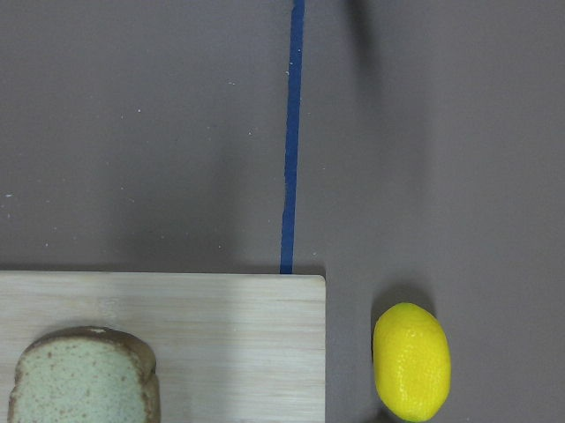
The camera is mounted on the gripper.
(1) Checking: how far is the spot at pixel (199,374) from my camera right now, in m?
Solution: Its depth is about 0.325 metres.
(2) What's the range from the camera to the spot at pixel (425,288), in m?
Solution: Roughly 0.323 metres from the viewpoint.
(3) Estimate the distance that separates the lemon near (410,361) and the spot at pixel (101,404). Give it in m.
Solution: 0.235 metres
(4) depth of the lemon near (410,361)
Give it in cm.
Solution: It's roughly 28.3 centimetres from the lens.
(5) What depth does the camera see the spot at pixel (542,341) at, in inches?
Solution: The depth is 12.6 inches.
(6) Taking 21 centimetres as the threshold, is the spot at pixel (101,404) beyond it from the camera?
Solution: yep
